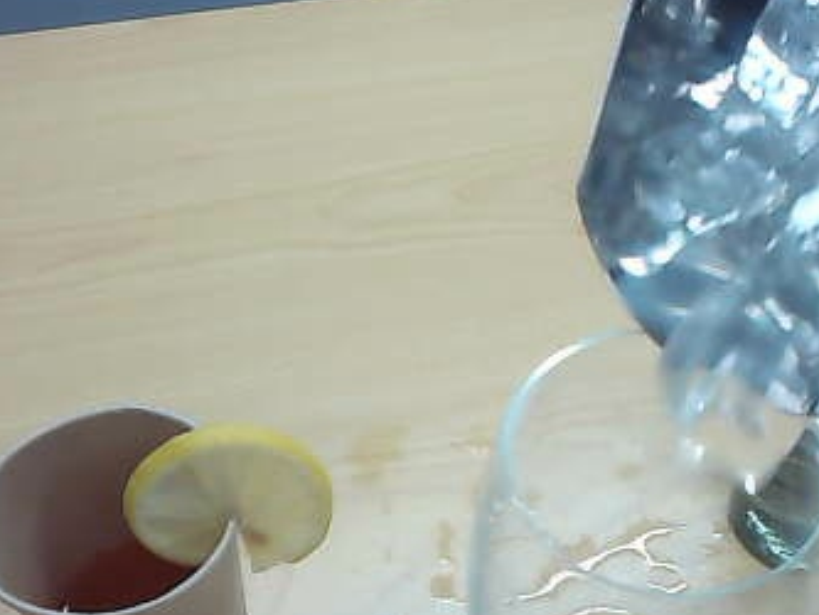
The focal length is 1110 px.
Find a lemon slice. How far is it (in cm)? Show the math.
Pixel: (220, 476)
Edge pixels: (127, 487), (330, 502)
Size in the image = √((330 - 127)² + (502 - 487)²) = 204 px
Physical size ≈ 5.7 cm
Distance = focal length · physical size / size in the image = 1110 · 5.7 / 204 = 31.0 cm
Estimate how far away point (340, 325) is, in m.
0.504
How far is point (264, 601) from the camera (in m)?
0.414
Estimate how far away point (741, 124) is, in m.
0.213
